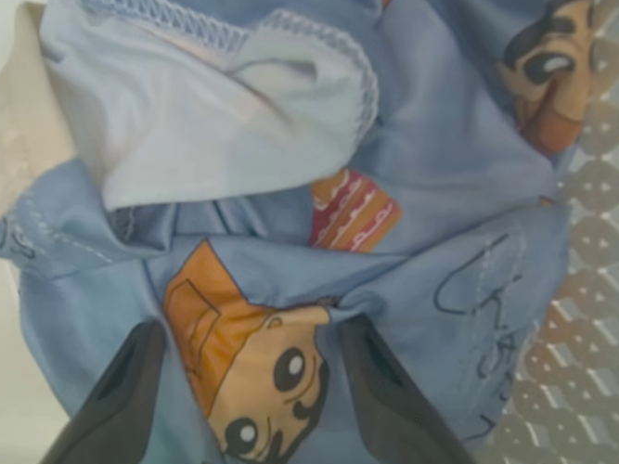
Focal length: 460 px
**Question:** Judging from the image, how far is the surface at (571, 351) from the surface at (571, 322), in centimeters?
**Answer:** 0.9

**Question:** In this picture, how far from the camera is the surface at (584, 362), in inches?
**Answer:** 5.5

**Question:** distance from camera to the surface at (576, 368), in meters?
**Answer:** 0.143

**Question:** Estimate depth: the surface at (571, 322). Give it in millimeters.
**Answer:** 145

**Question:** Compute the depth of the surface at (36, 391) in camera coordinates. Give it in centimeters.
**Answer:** 17.0

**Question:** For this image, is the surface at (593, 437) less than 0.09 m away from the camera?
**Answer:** nope

